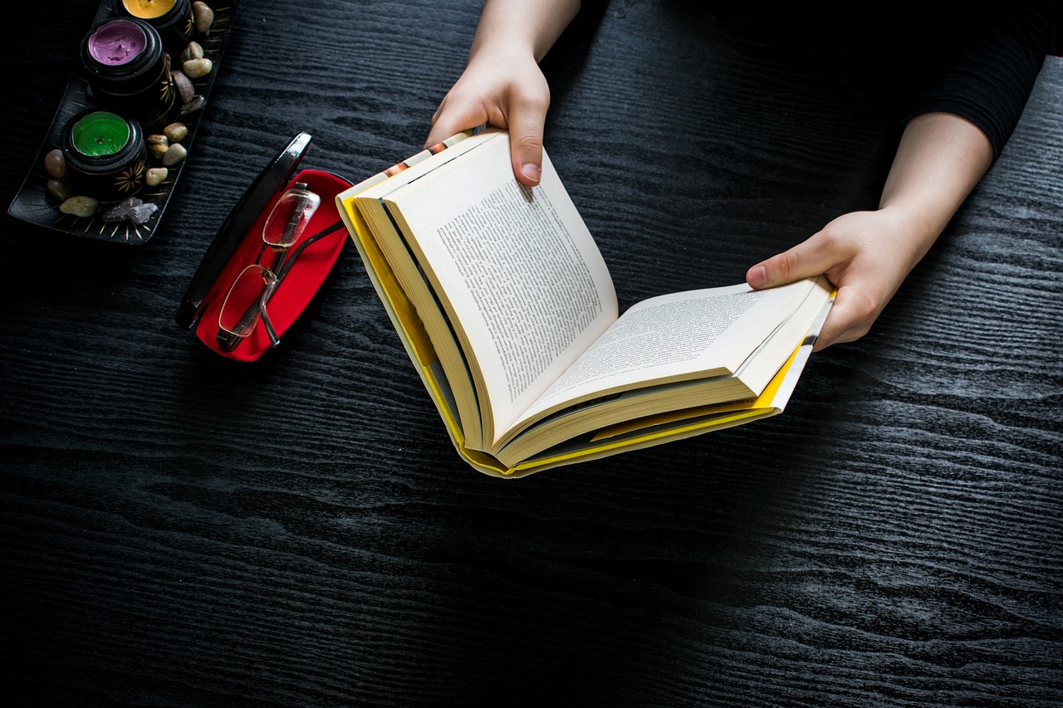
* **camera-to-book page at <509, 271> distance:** 18.5 in
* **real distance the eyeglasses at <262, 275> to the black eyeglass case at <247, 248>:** 1.0 in
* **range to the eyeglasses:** 21.8 in
